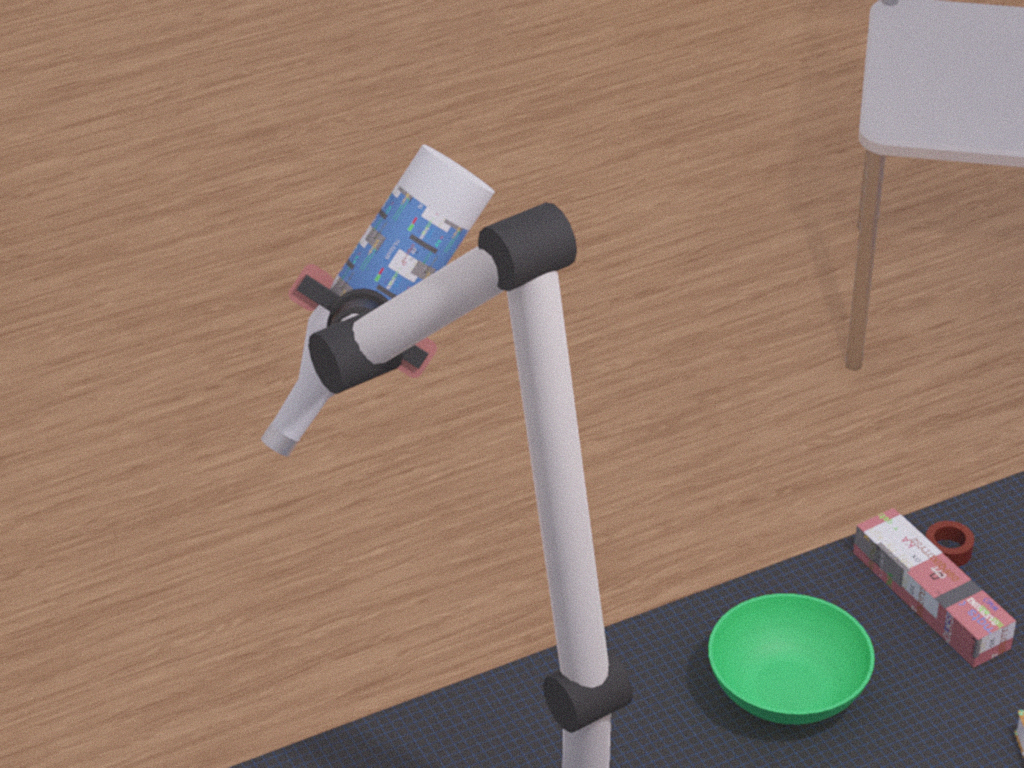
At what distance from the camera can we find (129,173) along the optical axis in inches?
181.78

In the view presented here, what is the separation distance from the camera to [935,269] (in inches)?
173.20

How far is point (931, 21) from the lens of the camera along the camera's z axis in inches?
163.25

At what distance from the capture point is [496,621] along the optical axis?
3764 mm

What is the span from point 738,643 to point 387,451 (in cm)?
164.7

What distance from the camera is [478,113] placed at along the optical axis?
4.76 meters

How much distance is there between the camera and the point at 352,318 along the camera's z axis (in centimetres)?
206.1

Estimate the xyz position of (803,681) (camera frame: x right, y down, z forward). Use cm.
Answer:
(27.7, 28.3, 244.3)

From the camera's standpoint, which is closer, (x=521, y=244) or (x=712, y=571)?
(x=521, y=244)

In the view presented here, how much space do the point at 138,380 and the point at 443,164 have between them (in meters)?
2.02

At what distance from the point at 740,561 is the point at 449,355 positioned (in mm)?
658

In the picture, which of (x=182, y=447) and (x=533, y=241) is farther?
(x=182, y=447)

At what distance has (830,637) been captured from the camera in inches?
96.88

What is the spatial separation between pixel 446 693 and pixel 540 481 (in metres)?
0.44

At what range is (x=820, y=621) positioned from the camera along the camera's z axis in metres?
2.47

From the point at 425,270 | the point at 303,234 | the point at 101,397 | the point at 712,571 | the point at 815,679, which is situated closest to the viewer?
the point at 425,270

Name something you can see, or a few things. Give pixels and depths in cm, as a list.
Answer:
- box (934, 587): 248.8 cm
- bowl (791, 658): 246.5 cm

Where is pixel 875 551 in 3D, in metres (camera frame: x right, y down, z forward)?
(0.360, 0.166, 2.542)
